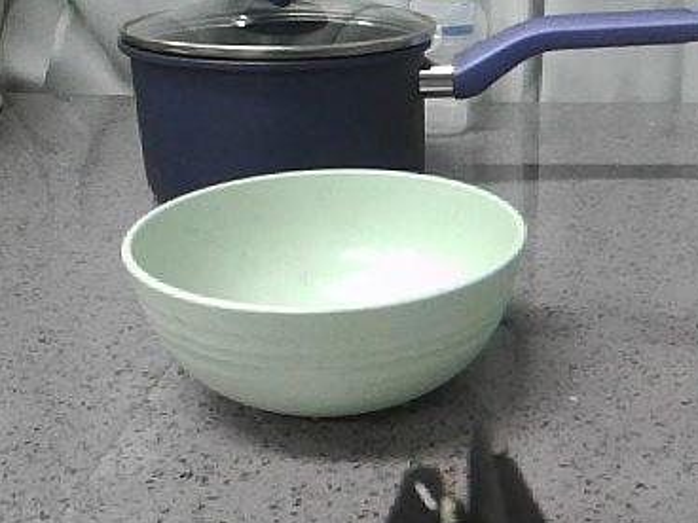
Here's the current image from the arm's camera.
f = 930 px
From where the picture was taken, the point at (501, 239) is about 32.9cm away.
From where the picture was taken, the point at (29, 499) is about 28.1cm away.
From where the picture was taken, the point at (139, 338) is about 37.6cm away.
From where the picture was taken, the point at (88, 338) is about 37.8cm away.
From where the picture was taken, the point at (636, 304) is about 38.2cm away.
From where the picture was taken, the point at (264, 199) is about 37.5cm away.
